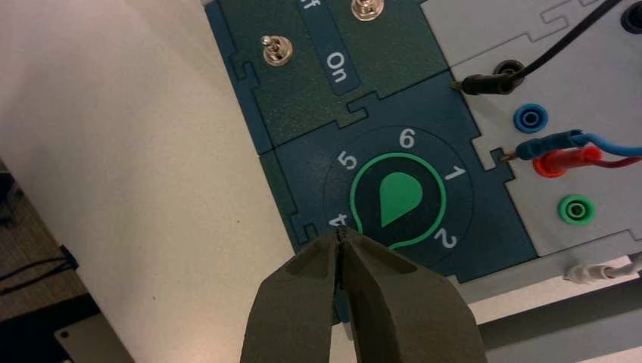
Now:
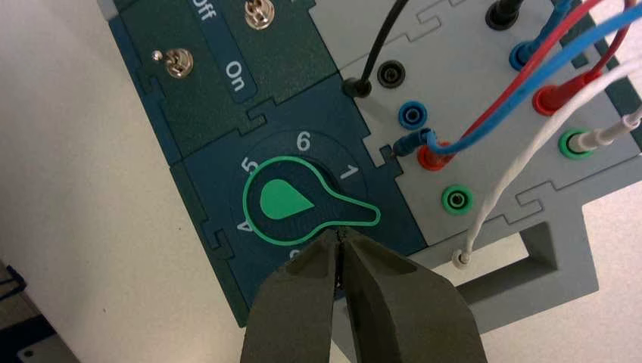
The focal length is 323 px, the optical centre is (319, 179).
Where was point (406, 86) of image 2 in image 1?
[526, 88]
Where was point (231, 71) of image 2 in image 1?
[332, 62]
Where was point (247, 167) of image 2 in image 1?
[345, 161]
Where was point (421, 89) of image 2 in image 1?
[543, 92]
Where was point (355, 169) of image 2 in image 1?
[461, 171]
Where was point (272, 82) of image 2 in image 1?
[376, 75]
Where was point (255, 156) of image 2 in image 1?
[353, 151]
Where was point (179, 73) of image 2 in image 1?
[277, 61]
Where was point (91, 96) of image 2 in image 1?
[157, 83]
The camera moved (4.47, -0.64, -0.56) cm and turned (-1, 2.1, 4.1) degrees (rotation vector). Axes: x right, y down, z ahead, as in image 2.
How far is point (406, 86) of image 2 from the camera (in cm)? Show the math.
Match in image 1: (526, 88)
Lens distortion: small
With the camera's turn undone = (526, 88) rotated by (1, -2.1, -4.1) degrees = (504, 70)
Disparity in x = 504 - 406 = 98 px
Pixels from centre = 504 - 319 = 185 px
Depth = (focal length * move right - pixels from centre * move ahead) / disparity = (323 * 4.47 - 185 * (-0.56)) / 98 = (1443.81 - (-103.6)) / 98 = 1547.41 / 98 = 15.8 cm
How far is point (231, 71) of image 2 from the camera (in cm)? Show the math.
Match in image 1: (332, 62)
Lens distortion: small
With the camera's turn undone = (332, 62) rotated by (1, -2.1, -4.1) degrees = (312, 55)
Disparity in x = 312 - 231 = 81 px
Pixels from centre = 312 - 319 = -7 px
Depth = (focal length * move right - pixels from centre * move ahead) / disparity = (323 * 4.47 - (-7) * (-0.56)) / 81 = (1443.81 - 3.92) / 81 = 1439.89 / 81 = 17.8 cm
